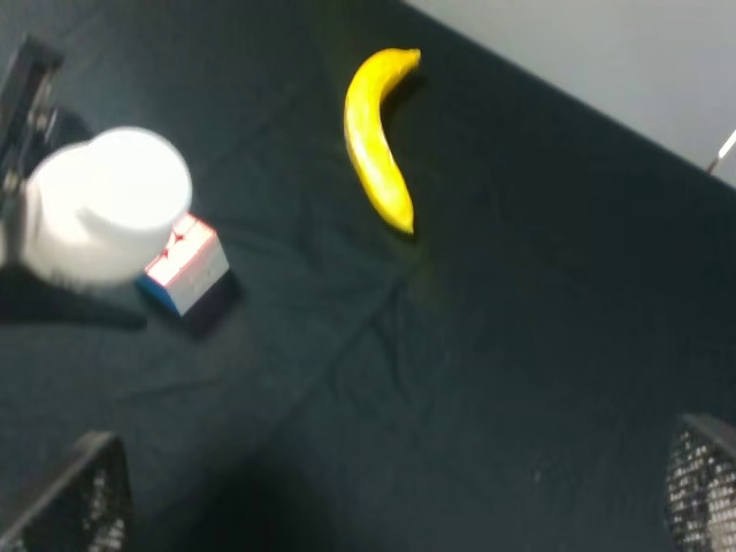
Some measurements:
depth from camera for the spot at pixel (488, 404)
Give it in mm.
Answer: roughly 534 mm
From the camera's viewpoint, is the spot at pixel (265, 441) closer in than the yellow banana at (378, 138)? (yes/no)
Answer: yes
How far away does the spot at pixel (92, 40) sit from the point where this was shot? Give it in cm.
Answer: roughly 68.3 cm
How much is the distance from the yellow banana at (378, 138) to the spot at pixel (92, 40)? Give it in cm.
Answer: roughly 31.0 cm
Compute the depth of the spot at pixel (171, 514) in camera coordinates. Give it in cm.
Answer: roughly 49.2 cm
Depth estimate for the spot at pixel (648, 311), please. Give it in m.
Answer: roughly 0.575 m
